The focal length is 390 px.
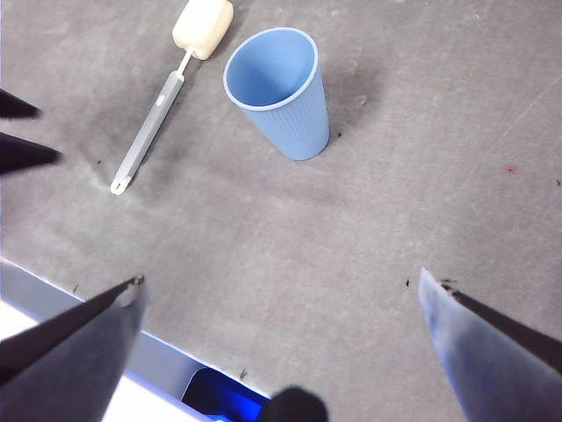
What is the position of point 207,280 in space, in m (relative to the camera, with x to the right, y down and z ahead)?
(-0.080, 0.070, 0.393)

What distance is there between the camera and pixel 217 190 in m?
0.43

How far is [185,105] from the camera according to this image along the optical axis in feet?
1.60

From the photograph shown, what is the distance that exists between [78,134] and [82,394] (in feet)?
1.80

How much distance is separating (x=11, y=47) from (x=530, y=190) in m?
0.77

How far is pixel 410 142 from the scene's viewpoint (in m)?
0.38

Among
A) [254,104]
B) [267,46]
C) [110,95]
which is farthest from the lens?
[110,95]

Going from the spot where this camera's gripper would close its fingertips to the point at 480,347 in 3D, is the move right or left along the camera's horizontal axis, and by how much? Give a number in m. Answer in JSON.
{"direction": "right", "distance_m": 0.042}

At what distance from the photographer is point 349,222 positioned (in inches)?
14.58

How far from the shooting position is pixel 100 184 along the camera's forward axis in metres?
0.48

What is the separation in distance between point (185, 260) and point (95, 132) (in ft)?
0.78

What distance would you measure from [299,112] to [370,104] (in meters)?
0.12

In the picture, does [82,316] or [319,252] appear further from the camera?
[319,252]

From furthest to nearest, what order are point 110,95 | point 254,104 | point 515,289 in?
1. point 110,95
2. point 254,104
3. point 515,289

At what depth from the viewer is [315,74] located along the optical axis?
308mm

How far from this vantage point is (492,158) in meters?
0.35

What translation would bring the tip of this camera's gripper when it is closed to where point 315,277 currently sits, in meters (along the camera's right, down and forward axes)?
(0.025, 0.036, 0.227)

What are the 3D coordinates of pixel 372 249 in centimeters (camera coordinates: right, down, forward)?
(7.6, 3.5, 35.5)

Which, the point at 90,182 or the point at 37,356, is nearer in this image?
the point at 37,356

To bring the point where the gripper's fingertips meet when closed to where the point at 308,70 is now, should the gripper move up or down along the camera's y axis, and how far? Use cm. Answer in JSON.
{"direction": "up", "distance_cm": 15.0}

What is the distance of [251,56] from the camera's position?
35.1 cm

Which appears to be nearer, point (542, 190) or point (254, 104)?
point (542, 190)

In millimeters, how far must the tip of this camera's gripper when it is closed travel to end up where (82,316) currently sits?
65

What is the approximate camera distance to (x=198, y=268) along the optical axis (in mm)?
400

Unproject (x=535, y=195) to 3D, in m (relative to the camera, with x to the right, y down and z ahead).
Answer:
(0.204, -0.012, 0.329)

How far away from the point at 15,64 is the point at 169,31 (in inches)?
11.12

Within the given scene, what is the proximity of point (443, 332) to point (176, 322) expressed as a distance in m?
0.33
